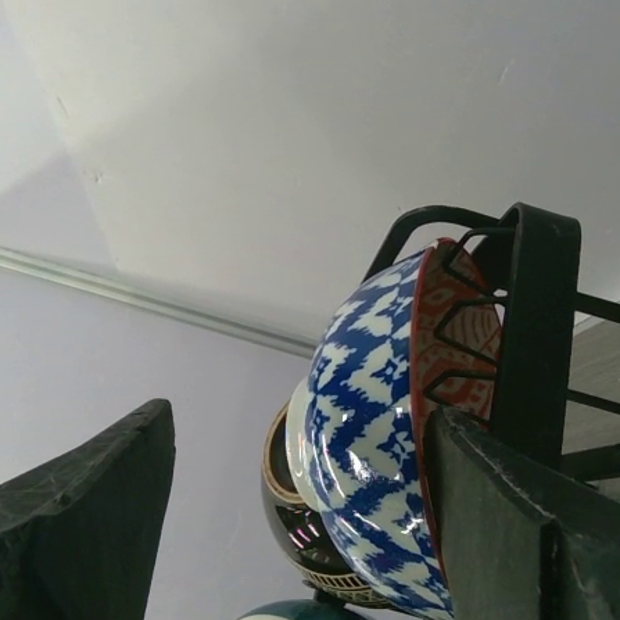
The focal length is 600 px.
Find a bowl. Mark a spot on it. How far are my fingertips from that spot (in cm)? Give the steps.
Where the fingertips would meet: pixel (298, 413), depth ≈ 14.9 cm
Bowl: pixel (380, 357), depth ≈ 14.1 cm
Forward = object depth − fingertip depth = 14.1 − 14.9 = -0.8 cm
Right of the fingertips ≈ 1.9 cm
Down from the fingertips ≈ -1.4 cm
Distance = √(forward² + right² + down²) = √((-0.8)² + 1.9² + (-1.4)²) = 2.5 cm
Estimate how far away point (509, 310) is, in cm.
15.5
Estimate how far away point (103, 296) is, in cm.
99.3
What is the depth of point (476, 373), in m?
0.155
